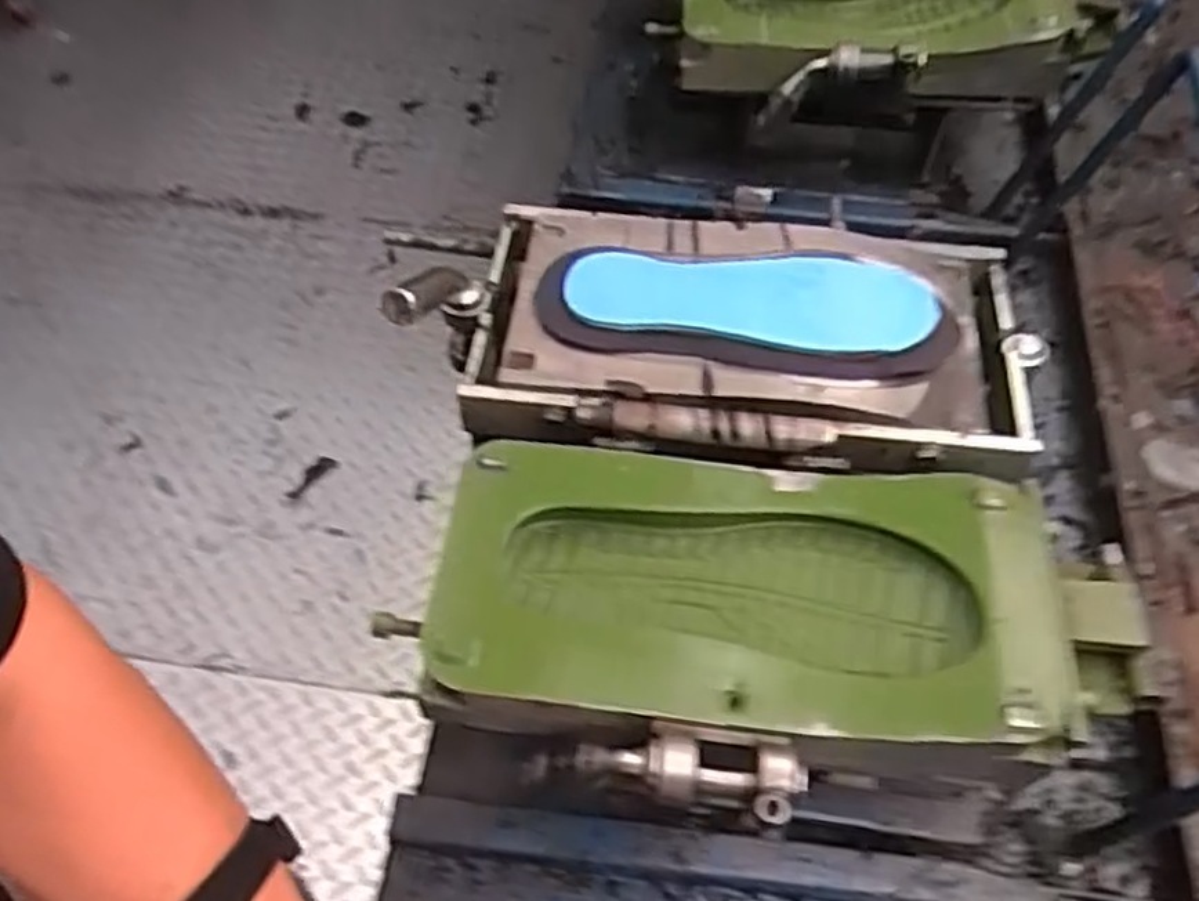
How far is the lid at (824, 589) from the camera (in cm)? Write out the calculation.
Opposite edges: (428, 593), (1145, 649)
True size ≈ 40.7 cm
Apparent size = √((1145 - 428)² + (649 - 593)²) = 719 px
Focal length ≈ 990 px
Distance = focal length × true size / apparent size = 990 × 40.7 / 719 = 56.0 cm
